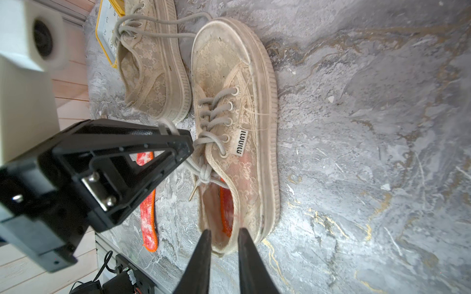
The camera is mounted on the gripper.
how far the beige shoe located at (x=233, y=162) from gripper fingers
Measure in inches. Round it. Just the number. 3
